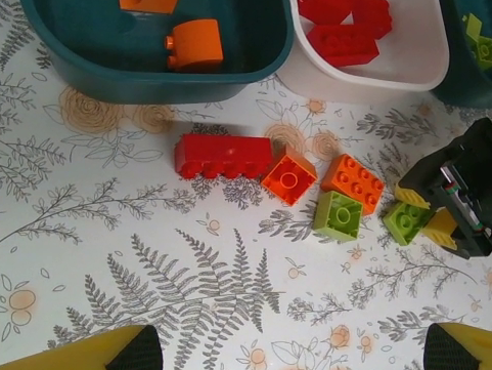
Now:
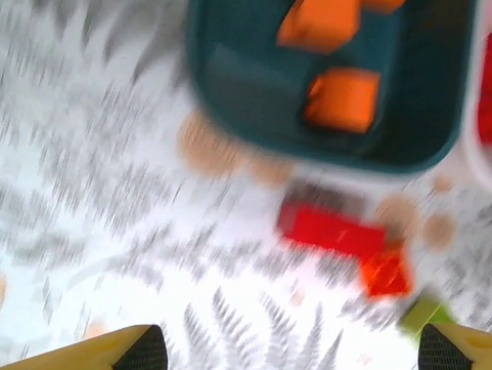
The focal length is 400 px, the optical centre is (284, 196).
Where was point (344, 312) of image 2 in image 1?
[261, 230]
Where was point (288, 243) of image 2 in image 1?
[190, 178]
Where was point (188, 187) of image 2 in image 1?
[81, 148]
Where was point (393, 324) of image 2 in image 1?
[311, 230]
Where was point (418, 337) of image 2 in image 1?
[334, 232]
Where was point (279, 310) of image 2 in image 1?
[199, 242]
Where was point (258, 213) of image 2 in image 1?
[154, 159]
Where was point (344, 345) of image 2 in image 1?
[271, 263]
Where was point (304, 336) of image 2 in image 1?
[231, 262]
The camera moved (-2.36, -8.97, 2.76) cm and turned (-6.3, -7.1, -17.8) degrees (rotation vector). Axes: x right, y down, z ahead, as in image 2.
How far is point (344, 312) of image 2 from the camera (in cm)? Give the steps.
Same point in image 1: (261, 230)
Lens distortion: small
Without the rotation = (261, 230) rotated by (6.3, 7.1, 17.8) degrees = (307, 186)
Shift in y = 186 − 312 = -126 px
Pixels from centre = 186 − 196 = -10 px
Depth = (focal length × move down − pixels from centre × move ahead) ÷ shift = (400 × (-8.97) − (-10) × 2.76) ÷ (-126) = (-3588 − (-27.6)) ÷ (-126) = -3560.4 ÷ (-126) = 28.3 cm
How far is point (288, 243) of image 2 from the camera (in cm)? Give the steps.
Same point in image 1: (190, 178)
Lens distortion: small
Without the rotation = (190, 178) rotated by (6.3, 7.1, 17.8) degrees = (256, 115)
Shift in y = 115 − 243 = -128 px
Pixels from centre = 115 − 196 = -81 px
Depth = (focal length × move down − pixels from centre × move ahead) ÷ shift = (400 × (-8.97) − (-81) × 2.76) ÷ (-128) = (-3588 − (-223.56)) ÷ (-128) = -3364.44 ÷ (-128) = 26.3 cm
